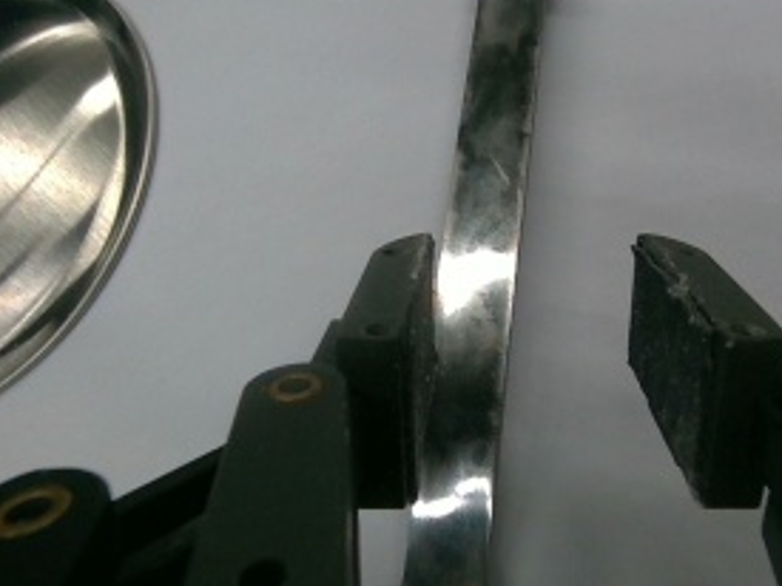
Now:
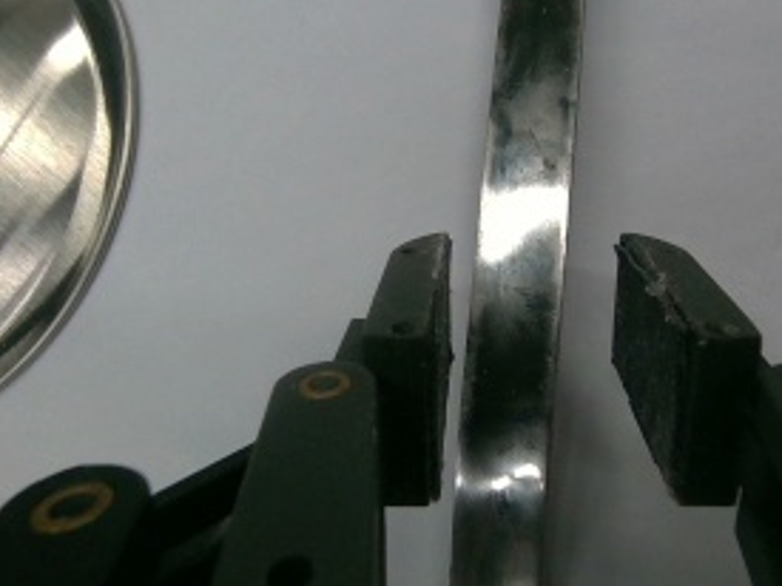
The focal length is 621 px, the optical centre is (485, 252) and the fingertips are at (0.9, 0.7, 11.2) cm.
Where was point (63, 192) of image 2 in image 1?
[85, 211]
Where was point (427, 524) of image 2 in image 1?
[388, 531]
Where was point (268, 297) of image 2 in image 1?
[259, 305]
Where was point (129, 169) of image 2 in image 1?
[143, 192]
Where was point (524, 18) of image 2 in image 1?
[489, 66]
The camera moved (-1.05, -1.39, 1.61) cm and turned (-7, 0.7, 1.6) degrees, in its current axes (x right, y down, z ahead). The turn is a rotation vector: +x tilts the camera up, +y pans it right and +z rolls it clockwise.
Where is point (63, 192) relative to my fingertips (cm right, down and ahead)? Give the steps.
In image 1: (85, 211)
Lens distortion: small
Without the rotation = (85, 211) rotated by (7, -0.7, -1.6) degrees = (66, 145)
Disparity in y = 145 − 192 = -47 px
Pixels from centre = 145 − 252 = -107 px
Depth = (focal length × move down − pixels from centre × move ahead) / disparity = (621 × (-1.39) − (-107) × 1.61) / (-47) = (-863.19 − (-172.27)) / (-47) = -690.92 / (-47) = 14.7 cm
Right of the camera = (x − centre x) × depth / focal length = (63 − 485) × 14.7 / 621 = -10.0 cm
Down from the camera = (y − centre y) × depth / focal length = (192 − 252) × 14.7 / 621 = -1.4 cm
From the fingertips = (right, down, depth) − fingertips = (-10.0, -1.4, 14.7) − (0.9, 0.7, 11.2) = (-10.9, -2.1, 3.5) cm
Between the fingers? no
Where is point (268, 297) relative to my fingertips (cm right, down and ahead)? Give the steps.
In image 1: (259, 305)
Lens distortion: small
Without the rotation = (259, 305) rotated by (7, -0.7, -1.6) degrees = (252, 235)
Disparity in y = 235 − 297 = -62 px
Pixels from centre = 235 − 252 = -17 px
Depth = (focal length × move down − pixels from centre × move ahead) / disparity = (621 × (-1.39) − (-17) × 1.61) / (-62) = (-863.19 − (-27.37)) / (-62) = -835.82 / (-62) = 13.5 cm
Right of the camera = (x − centre x) × depth / focal length = (268 − 485) × 13.5 / 621 = -4.7 cm
Down from the camera = (y − centre y) × depth / focal length = (297 − 252) × 13.5 / 621 = 1.0 cm
From the fingertips = (right, down, depth) − fingertips = (-4.7, 1.0, 13.5) − (0.9, 0.7, 11.2) = (-5.6, 0.3, 2.3) cm
Between the fingers? no
